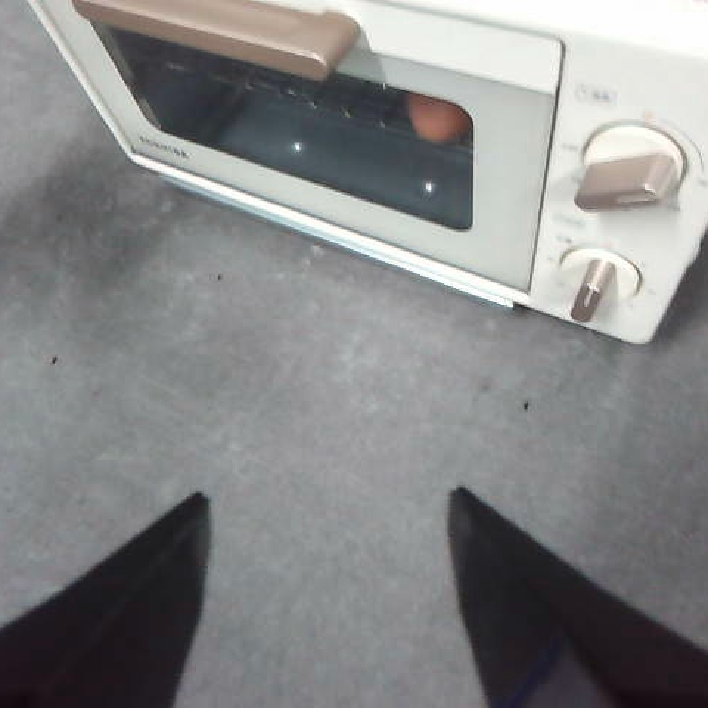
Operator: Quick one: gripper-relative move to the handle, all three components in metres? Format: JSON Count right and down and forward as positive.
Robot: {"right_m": -0.015, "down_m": -0.091, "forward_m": 0.177}
